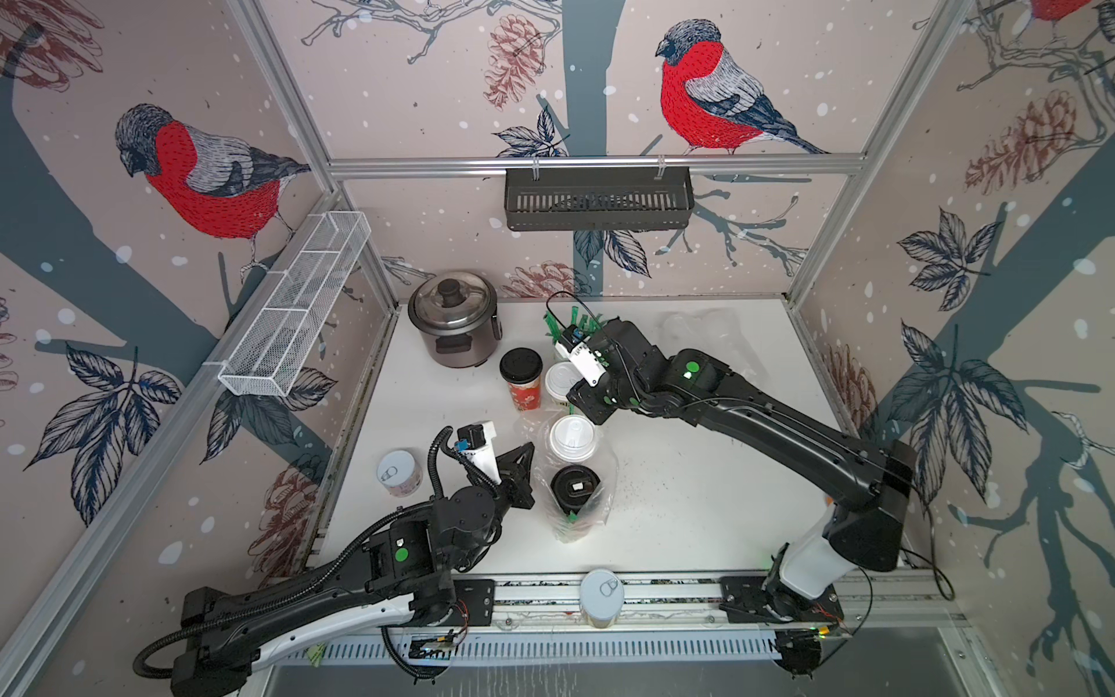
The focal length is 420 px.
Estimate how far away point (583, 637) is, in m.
0.72
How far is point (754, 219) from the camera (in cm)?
108.9
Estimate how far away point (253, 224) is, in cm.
76.6
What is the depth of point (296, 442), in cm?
87.4
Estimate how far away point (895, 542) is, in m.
0.41
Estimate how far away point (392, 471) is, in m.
0.85
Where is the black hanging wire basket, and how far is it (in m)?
(606, 198), 1.081 m
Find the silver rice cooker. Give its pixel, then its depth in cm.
(456, 320), 93.6 cm
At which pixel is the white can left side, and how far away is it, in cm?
(398, 470), 85.6 cm
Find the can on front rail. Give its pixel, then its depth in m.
(601, 592), 0.712 m
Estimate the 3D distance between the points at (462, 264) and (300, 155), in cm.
44.0
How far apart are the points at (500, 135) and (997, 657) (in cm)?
131.9
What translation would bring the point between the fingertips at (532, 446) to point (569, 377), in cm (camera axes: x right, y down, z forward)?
6.2, -10.4, 13.9
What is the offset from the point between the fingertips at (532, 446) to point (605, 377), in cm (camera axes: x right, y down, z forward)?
11.6, -12.5, -8.7
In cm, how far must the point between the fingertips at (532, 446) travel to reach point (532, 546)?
24.9
